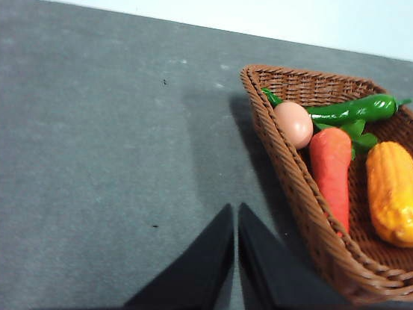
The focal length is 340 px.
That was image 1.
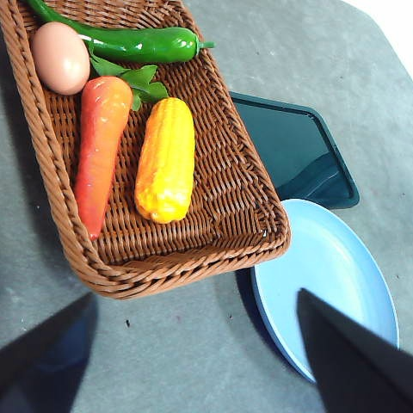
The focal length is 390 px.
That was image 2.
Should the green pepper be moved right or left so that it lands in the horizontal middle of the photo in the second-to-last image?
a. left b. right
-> a
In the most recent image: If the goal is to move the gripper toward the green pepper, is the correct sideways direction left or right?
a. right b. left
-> b
